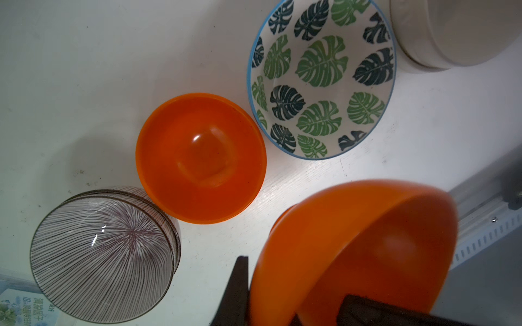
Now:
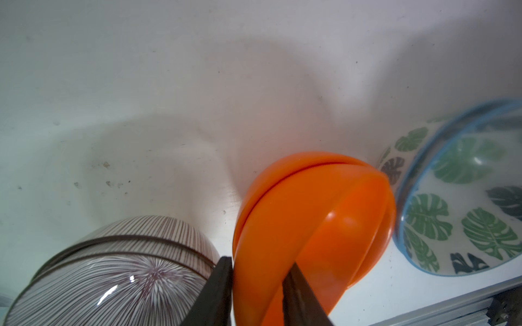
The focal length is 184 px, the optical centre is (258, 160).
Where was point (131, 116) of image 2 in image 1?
[82, 134]
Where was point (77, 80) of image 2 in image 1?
[44, 124]
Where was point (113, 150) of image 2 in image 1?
[81, 161]
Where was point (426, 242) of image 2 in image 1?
[319, 139]
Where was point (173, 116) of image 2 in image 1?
[107, 124]
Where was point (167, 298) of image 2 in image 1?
[148, 249]
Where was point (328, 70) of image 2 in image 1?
[193, 47]
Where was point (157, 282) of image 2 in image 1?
[138, 239]
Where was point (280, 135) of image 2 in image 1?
hidden
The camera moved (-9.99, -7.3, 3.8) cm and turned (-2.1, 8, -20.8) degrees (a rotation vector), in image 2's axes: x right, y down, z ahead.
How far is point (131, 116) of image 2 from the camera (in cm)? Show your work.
Match in image 1: (82, 134)
Lens distortion: small
Without the rotation = (82, 134) rotated by (2.1, -8, 20.8) degrees = (50, 46)
Disparity in x = 50 - 131 = -81 px
Pixels from centre = 50 - 258 = -208 px
Depth = (focal length * move right - pixels from centre * move ahead) / disparity = (184 * (-9.99) - (-208) * 3.8) / (-81) = (-1838.16 - (-790.4)) / (-81) = -1047.76 / (-81) = 12.9 cm
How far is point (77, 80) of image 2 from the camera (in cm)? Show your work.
Match in image 1: (44, 124)
Lens distortion: small
Without the rotation = (44, 124) rotated by (2.1, -8, 20.8) degrees = (4, 14)
Disparity in x = 4 - 77 = -73 px
Pixels from centre = 4 - 258 = -254 px
Depth = (focal length * move right - pixels from centre * move ahead) / disparity = (184 * (-9.99) - (-254) * 3.8) / (-73) = (-1838.16 - (-965.2)) / (-73) = -872.96 / (-73) = 12.0 cm
